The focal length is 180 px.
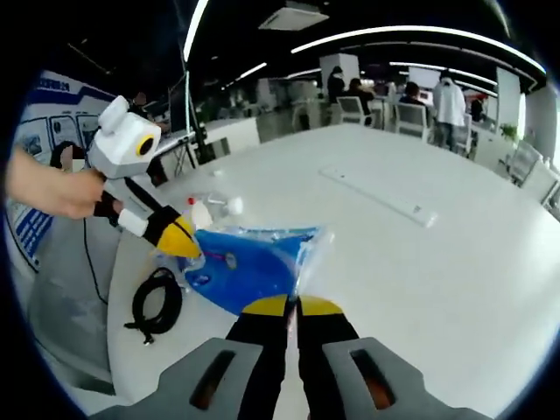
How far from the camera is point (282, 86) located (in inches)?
156.54

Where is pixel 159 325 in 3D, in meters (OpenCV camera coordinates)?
(-0.173, 0.148, 0.166)

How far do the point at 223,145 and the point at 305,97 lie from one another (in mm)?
3379

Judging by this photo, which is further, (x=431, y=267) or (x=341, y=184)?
(x=341, y=184)

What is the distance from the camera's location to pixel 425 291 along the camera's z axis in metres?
0.17

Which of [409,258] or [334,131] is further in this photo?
[334,131]

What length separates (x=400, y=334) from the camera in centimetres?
14.1

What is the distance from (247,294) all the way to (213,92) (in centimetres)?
496.2

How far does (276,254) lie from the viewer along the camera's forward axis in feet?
0.48

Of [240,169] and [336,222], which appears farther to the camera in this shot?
[240,169]

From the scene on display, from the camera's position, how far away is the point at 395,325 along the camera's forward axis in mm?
151

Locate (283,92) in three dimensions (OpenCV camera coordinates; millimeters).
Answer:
(-180, -3148, 4064)

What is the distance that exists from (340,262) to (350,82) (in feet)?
10.77

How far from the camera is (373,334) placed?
151 millimetres

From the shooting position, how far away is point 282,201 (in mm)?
381

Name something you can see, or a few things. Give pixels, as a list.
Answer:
- coiled black cable (153, 302)

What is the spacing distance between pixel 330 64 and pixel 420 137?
10.639 ft

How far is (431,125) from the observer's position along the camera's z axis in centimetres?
175.3
